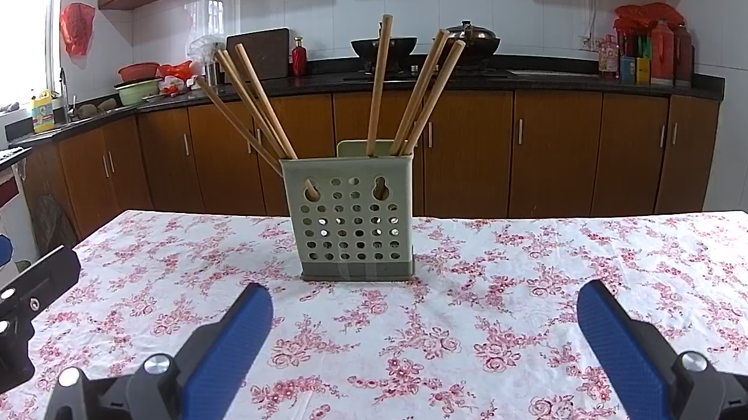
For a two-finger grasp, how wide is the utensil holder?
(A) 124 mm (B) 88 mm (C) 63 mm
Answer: A
